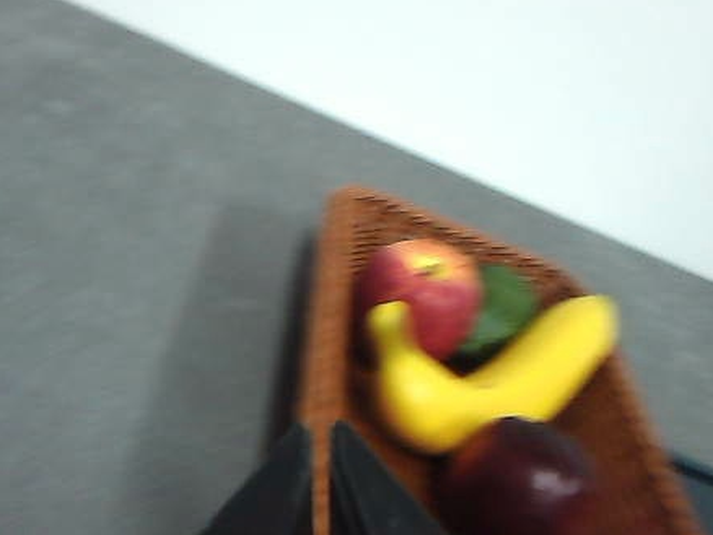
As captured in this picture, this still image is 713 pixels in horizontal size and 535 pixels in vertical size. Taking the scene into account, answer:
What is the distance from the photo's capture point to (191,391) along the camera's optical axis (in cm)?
35.7

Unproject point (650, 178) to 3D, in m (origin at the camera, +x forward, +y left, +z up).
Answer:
(0.794, -0.307, 0.094)

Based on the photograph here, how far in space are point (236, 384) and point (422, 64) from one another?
1.468 feet

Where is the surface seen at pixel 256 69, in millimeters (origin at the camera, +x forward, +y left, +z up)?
(718, 98, 194)

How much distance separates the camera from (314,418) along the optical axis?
29.1 centimetres

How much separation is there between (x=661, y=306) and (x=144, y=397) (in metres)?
0.549

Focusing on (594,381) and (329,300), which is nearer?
(329,300)

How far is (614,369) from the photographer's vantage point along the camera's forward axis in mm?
439

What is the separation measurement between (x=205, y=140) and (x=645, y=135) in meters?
0.453

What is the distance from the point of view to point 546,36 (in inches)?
27.93

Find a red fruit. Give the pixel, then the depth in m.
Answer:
(422, 291), 0.385 m

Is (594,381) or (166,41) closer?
(594,381)

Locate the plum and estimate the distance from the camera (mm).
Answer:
(516,488), 316 mm

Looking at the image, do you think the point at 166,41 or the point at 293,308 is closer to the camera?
the point at 293,308

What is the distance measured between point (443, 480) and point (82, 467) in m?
0.163

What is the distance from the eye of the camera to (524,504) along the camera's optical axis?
0.311 meters

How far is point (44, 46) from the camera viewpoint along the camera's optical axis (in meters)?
0.589

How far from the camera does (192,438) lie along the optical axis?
0.334 meters

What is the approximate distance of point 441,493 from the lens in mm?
350
